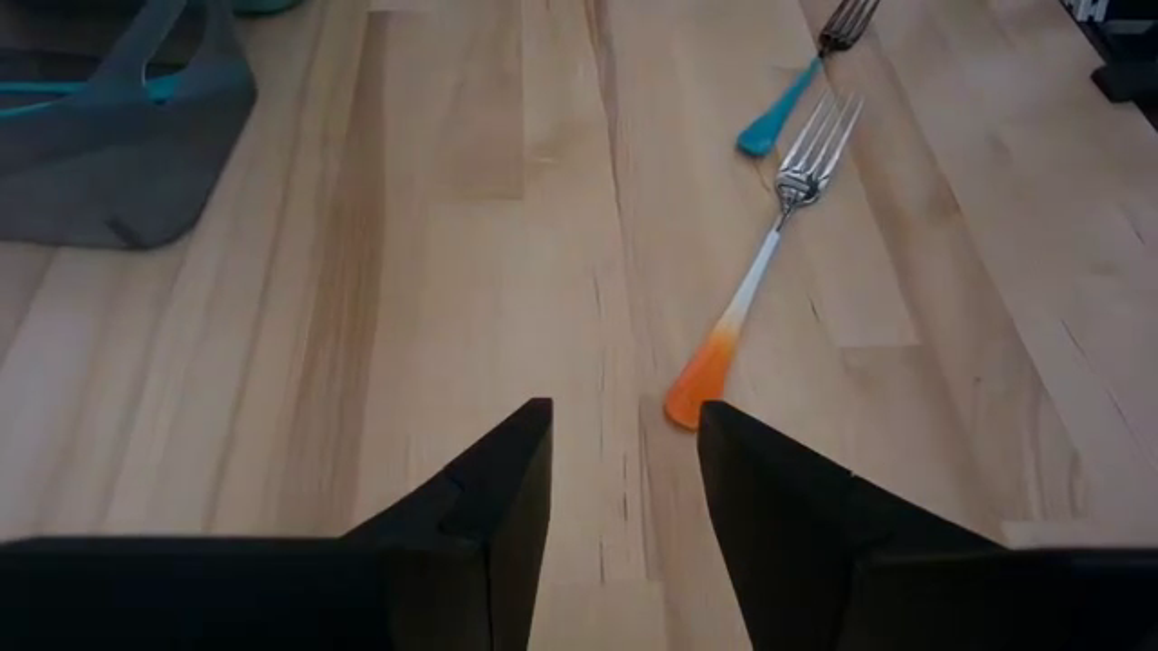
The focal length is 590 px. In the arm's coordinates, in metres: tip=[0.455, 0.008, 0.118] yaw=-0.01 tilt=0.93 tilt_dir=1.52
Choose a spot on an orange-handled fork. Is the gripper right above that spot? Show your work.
Orange-handled fork: pixel (708, 369)
Spot straight below the gripper: (597, 568)
Error right in the picture ≈ 0.049 m
Error up in the picture ≈ 0.079 m
Picture right, in the arm's axes = (cos(yaw), sin(yaw)) = (cos(-0.01), sin(-0.01)) = (1.000, -0.010)
Picture up, in the arm's axes = (-sin(yaw), cos(yaw)) = (0.010, 1.000)
Move = error right * picture right + error up * picture up = 0.049 * (1.000, -0.010) + 0.079 * (0.010, 1.000) = (0.050, 0.079) m
Target = tip + move = (0.455, 0.008) + (0.050, 0.079) = (0.505, 0.087) m
Length of the move = sqrt(0.050^2 + 0.079^2) = 0.093 m
Lined up (within 0.02 m)? 0.093 >= 0.02, so no
